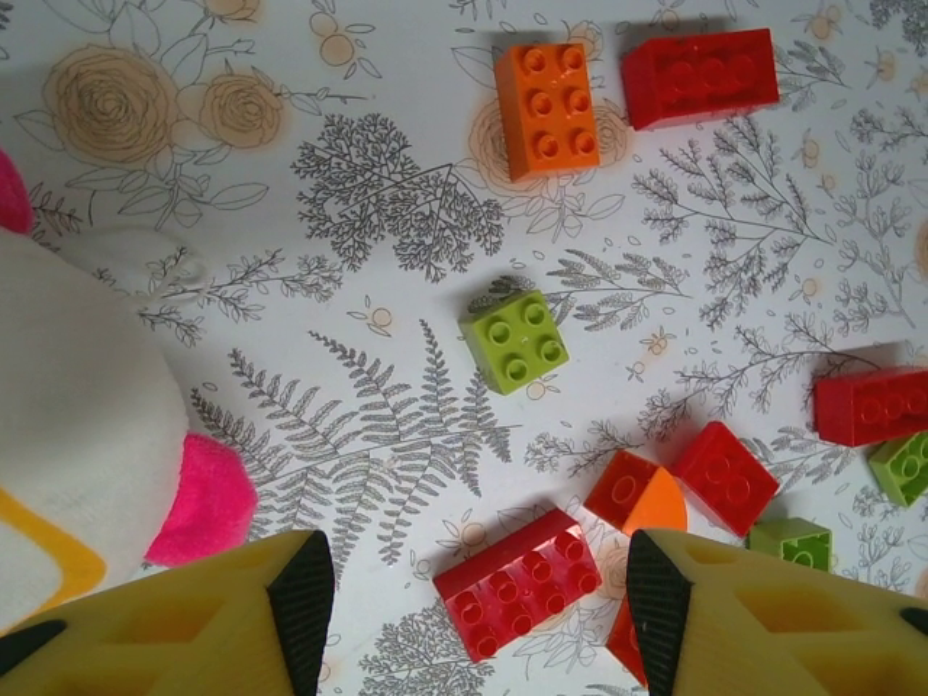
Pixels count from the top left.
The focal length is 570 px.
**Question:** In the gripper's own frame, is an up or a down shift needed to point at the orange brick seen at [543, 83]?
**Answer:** Up.

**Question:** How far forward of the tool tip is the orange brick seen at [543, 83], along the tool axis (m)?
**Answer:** 0.171 m.

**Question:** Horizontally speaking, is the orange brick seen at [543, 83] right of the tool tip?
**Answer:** Yes.

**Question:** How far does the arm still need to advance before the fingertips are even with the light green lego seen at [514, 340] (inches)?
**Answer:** 5.1 in.

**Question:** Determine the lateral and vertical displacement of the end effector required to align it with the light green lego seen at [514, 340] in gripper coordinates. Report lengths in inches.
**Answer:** Right 0.6 in, then down 0.8 in.

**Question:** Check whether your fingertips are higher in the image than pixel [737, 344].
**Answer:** No.

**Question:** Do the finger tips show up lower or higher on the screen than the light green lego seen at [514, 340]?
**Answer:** Lower.

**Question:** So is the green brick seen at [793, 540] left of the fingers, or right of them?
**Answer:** Right.

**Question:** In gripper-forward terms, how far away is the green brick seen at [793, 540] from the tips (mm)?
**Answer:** 130 mm.

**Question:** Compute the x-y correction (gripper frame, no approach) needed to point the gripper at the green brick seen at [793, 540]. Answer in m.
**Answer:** Right 0.151 m, then down 0.125 m.

